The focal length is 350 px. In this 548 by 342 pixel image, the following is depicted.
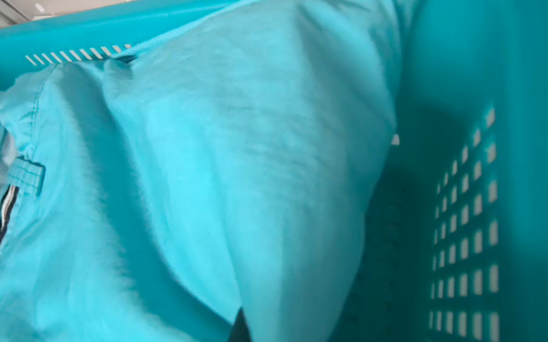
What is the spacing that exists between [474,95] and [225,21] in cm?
9.9

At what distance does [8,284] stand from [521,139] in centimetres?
21.3

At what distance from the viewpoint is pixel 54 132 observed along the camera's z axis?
0.587 ft

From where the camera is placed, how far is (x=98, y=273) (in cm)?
13.4

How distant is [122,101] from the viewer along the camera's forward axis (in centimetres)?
16.9

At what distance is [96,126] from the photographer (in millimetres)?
174

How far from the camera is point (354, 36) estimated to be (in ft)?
0.380

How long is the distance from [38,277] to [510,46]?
0.202m

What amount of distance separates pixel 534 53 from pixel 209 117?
100mm

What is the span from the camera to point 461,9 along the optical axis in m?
0.118

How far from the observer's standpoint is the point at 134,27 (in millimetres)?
192

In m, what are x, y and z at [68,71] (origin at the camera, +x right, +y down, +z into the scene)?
(-0.116, -0.053, 0.189)

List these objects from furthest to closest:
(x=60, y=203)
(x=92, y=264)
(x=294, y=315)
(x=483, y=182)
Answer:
(x=60, y=203) > (x=92, y=264) > (x=483, y=182) > (x=294, y=315)

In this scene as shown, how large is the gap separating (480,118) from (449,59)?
0.024 metres

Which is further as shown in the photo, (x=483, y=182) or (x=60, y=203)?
(x=60, y=203)

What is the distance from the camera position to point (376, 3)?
12.0cm

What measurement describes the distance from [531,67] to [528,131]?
0.063ft

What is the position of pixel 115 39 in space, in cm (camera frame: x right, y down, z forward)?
(-9.7, -7.5, 20.3)

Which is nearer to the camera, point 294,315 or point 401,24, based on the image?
point 294,315

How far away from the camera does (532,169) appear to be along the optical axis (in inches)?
3.63

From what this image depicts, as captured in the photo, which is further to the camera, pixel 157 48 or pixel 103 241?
pixel 157 48

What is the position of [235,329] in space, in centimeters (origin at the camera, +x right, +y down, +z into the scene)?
(-0.9, 3.3, 8.6)

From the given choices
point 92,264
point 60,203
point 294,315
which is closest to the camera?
point 294,315
